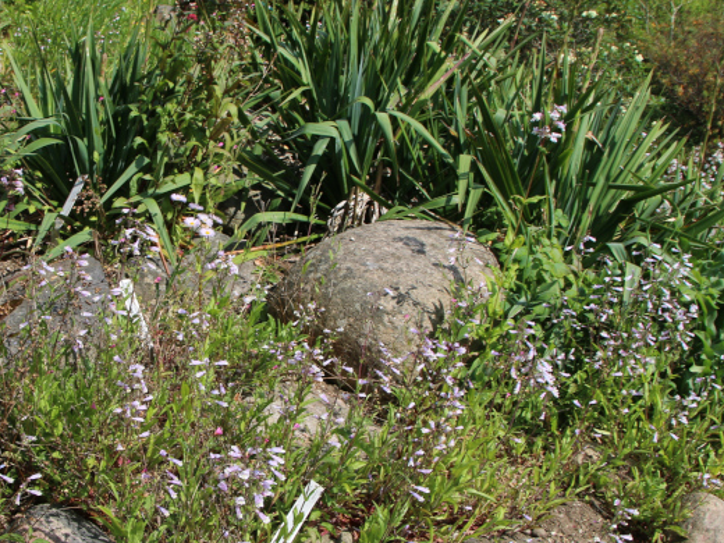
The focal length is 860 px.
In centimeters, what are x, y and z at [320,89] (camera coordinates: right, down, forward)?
(-25, -108, 510)

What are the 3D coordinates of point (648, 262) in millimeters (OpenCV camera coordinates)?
(1303, -44, 4203)

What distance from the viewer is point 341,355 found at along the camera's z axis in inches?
154

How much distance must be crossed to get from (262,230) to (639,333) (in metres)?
1.77

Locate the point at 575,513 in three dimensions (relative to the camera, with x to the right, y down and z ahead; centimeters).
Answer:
(81, 93, 348)

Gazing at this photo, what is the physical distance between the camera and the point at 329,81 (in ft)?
16.1

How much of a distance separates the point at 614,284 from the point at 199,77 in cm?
221

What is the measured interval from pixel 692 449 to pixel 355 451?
157 cm

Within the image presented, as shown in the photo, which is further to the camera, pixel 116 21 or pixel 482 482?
pixel 116 21

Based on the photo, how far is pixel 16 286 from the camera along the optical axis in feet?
10.1

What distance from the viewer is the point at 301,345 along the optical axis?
351 cm

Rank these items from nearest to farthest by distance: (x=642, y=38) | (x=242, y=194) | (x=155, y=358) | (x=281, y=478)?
(x=281, y=478), (x=155, y=358), (x=242, y=194), (x=642, y=38)

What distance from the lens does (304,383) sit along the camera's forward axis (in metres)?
2.92

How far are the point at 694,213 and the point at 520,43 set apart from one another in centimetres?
134

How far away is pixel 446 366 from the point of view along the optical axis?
348cm

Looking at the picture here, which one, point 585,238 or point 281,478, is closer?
point 281,478

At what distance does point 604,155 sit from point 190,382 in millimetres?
2674

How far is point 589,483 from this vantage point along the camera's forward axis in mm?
3619

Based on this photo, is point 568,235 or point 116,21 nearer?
point 568,235

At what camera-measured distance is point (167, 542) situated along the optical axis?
2364 millimetres

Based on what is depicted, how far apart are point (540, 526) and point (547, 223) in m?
1.60

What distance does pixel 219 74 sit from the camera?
448 cm

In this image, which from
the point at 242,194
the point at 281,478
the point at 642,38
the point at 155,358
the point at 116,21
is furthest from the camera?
the point at 642,38
